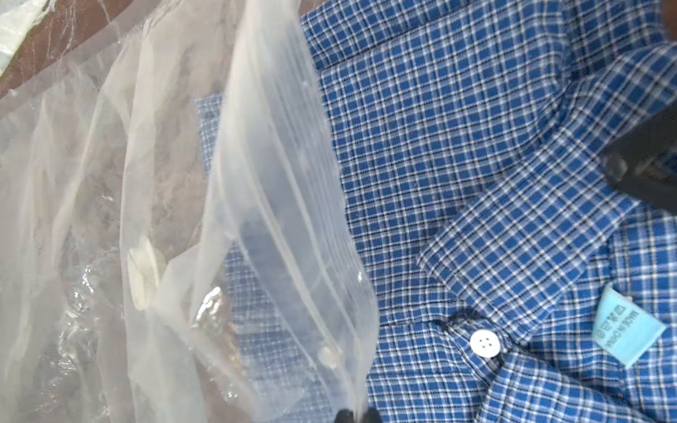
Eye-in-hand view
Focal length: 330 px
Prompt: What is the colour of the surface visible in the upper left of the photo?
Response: Brown

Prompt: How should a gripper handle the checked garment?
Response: It should grasp a fold of the fabric gently, avoiding pulling on the button or the tag.

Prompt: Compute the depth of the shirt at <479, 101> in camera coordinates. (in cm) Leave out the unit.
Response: 14

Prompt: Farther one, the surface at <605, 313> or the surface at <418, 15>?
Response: surface at <418, 15>

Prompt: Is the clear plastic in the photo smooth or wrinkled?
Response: Wrinkled

